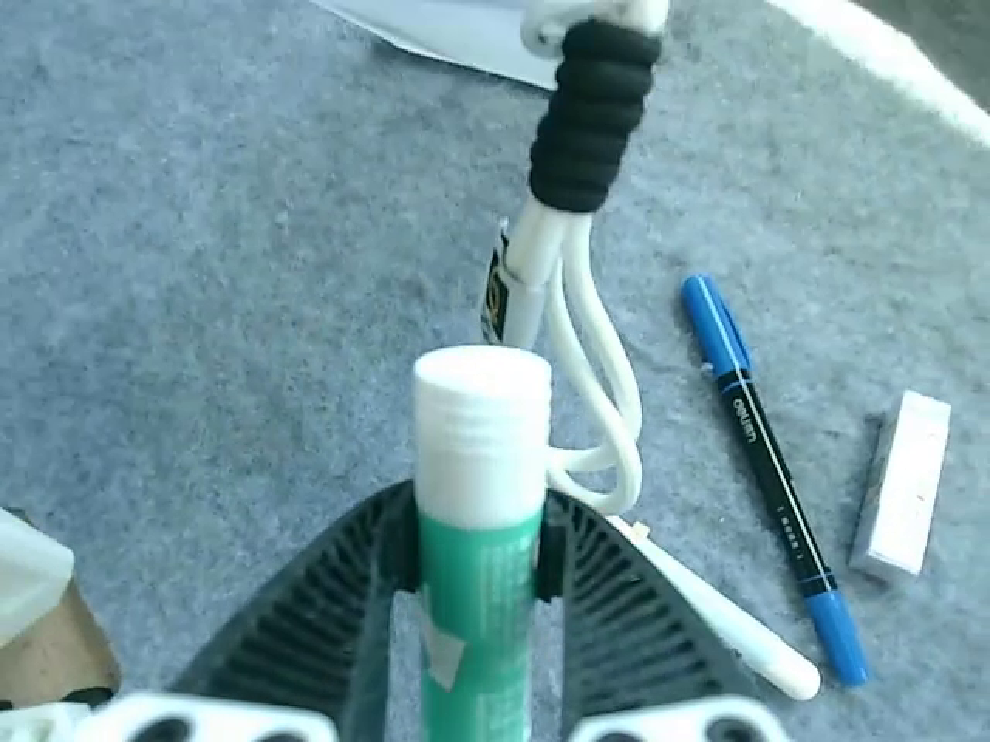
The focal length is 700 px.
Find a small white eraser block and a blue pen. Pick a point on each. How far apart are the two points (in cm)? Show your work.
Small white eraser block: at (901, 481), depth ≈ 21.3 cm
Blue pen: at (766, 478), depth ≈ 22.2 cm
Gap in the image plane ≈ 3.8 cm
Depth gap = 22.2 - 21.3 = 0.9 cm
Straight-line distance = √(gap in the image plane² + depth gap²) = √(3.8² + 0.9²) = 3.9 cm
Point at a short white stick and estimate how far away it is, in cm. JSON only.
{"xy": [729, 619], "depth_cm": 20.0}
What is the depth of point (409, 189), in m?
0.28
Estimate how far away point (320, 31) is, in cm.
32.4
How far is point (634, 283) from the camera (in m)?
0.26
